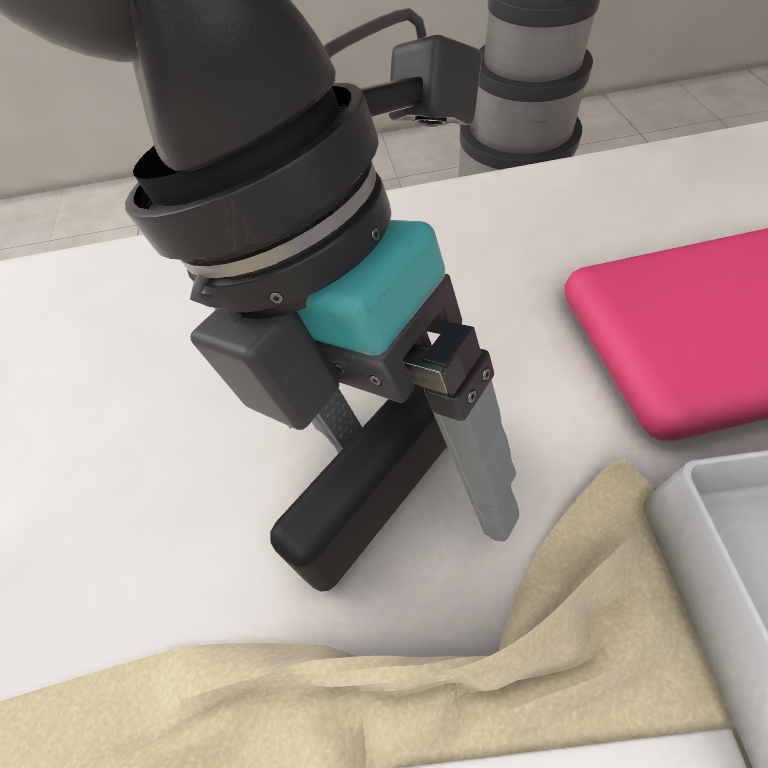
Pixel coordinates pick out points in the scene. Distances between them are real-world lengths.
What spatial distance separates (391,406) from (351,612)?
0.346 feet

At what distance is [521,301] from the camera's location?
1.116 feet

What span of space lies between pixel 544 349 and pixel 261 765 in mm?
268

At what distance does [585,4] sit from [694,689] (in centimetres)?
59.5

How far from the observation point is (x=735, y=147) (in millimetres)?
421

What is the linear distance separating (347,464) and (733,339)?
0.235m

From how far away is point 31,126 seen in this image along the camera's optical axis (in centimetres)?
159.3

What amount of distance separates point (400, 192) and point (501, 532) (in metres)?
0.311

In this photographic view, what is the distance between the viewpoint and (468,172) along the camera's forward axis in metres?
0.661

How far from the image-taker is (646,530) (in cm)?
24.8

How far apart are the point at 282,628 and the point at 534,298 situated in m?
0.261

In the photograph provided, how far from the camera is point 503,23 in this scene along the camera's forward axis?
51.8cm

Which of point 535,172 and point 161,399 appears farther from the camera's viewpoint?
point 535,172

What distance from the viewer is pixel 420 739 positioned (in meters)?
0.204

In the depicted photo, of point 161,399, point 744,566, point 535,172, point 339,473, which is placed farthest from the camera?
point 535,172

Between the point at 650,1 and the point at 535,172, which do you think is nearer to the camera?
the point at 535,172

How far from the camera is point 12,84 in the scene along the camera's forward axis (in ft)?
4.885

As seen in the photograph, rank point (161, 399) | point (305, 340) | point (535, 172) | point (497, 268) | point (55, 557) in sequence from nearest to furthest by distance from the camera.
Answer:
point (305, 340)
point (55, 557)
point (161, 399)
point (497, 268)
point (535, 172)

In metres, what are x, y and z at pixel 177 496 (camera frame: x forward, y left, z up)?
(0.276, 0.119, -0.065)

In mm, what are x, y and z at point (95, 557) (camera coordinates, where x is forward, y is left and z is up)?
(260, 156, -94)

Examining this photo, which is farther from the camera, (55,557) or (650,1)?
(650,1)

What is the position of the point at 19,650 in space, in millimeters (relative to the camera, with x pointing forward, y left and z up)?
(238, 180, -132)

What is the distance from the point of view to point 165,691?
8.63 inches
